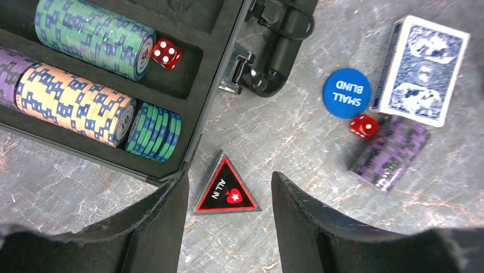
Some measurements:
jaw tips to the red die forward along the tool axis: 3.8 in
end effector tip to the briefcase distance: 3.3 in
Euclidean distance to the blue button from fingertips: 6.6 in
fingertip distance (the triangular marker): 4.1 in
sideways alignment to the card deck: right: 7.1 in
